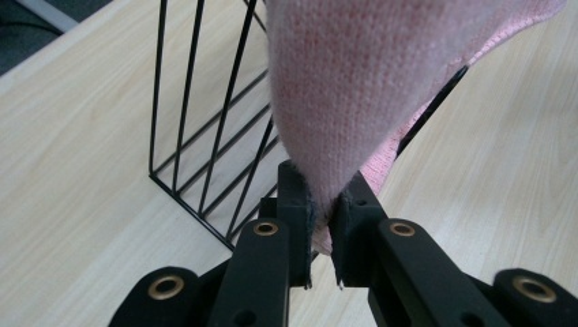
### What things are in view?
A pink knitted fabric item, a black wire rack or basket, a black gripper and a light wooden tabletop are in view.

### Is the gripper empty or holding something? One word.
Holding

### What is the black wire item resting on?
The black wire item is resting on a light wooden surface.

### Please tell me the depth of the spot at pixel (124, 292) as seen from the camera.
That's 23.5 centimeters.

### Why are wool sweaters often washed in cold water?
To keep them from shrinking

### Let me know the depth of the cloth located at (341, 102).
Somewhere near 6.9 centimeters.

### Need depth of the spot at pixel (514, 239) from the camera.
Close to 26.9 centimeters.

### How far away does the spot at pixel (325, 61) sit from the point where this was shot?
The depth is 6.5 centimeters.

